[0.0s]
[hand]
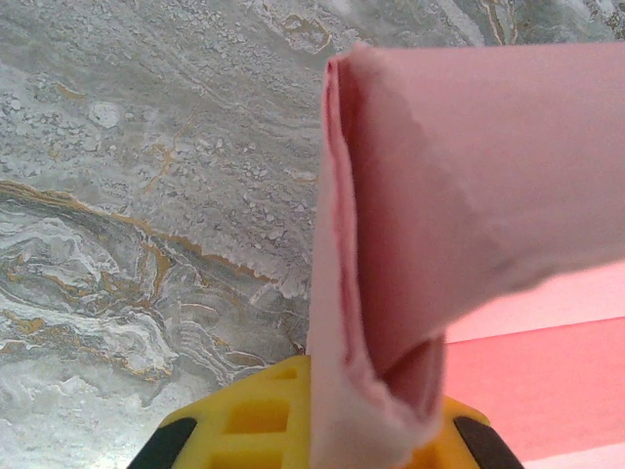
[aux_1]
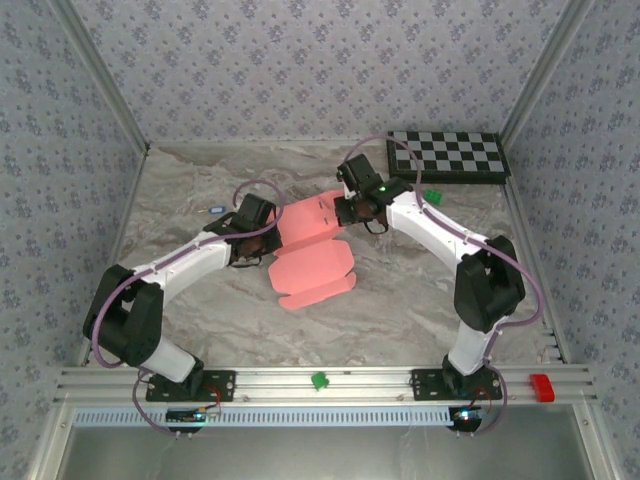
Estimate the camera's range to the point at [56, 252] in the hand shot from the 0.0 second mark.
14.3 cm.
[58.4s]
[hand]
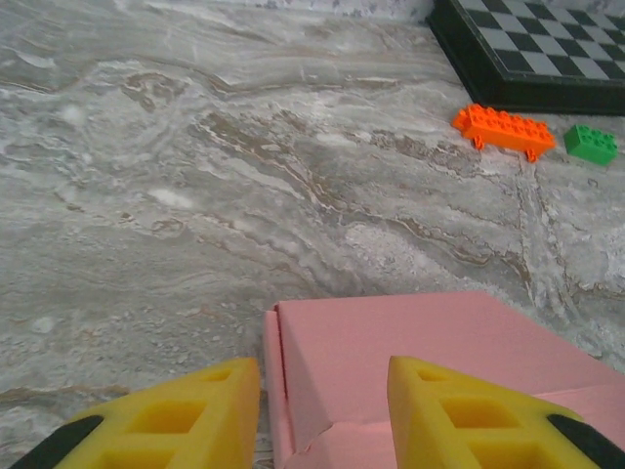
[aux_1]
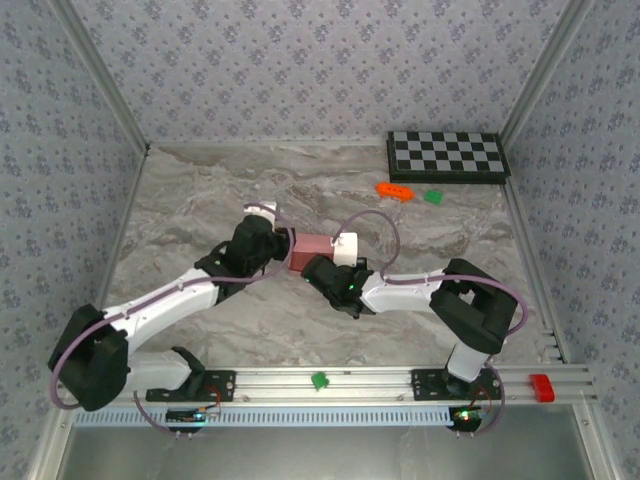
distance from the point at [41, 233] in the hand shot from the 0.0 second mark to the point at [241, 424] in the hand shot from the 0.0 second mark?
12.1 cm.
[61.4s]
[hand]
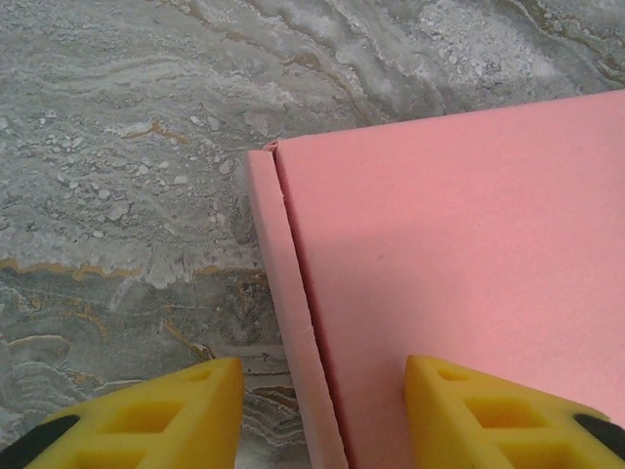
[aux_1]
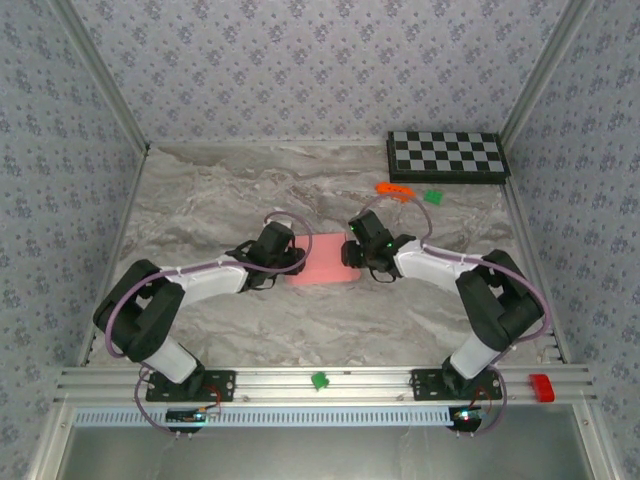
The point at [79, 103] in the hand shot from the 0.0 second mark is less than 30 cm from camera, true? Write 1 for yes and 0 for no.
1
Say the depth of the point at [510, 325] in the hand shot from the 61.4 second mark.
10.4 cm.
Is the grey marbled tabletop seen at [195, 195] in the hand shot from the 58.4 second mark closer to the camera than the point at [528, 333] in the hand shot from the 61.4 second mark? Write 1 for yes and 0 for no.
0
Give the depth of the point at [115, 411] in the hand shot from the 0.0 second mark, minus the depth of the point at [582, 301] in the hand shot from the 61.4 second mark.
3.9 cm.
